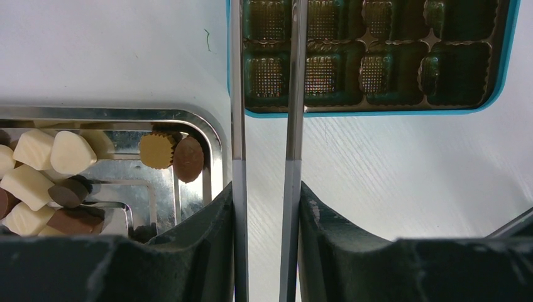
> Would the white cube at (24, 182) survive a crop that discards the right half of the image?
yes
> Would the white cube at (24, 182) be in the half of this photo touching the neighbouring image if the neighbour went on the left?
yes
